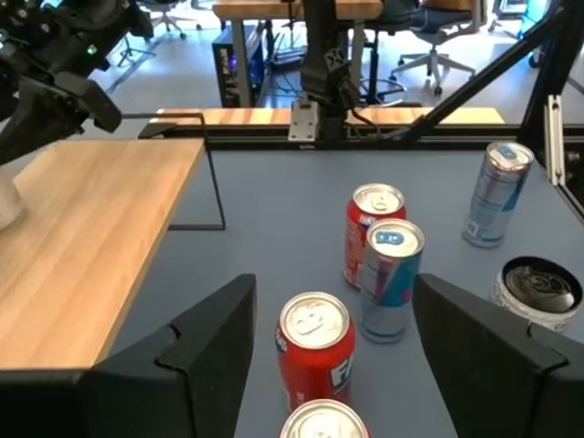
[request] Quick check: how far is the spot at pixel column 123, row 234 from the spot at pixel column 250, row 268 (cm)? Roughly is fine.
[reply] ~20 centimetres
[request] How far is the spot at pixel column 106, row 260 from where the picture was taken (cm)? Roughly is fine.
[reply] ~33 centimetres
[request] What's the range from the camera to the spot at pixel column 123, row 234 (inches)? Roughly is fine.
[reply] ~14 inches
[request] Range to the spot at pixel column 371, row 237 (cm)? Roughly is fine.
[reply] ~37 centimetres
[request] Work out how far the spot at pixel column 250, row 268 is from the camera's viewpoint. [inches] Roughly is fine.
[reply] ~21 inches
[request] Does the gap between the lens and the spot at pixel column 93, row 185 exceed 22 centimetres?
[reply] yes
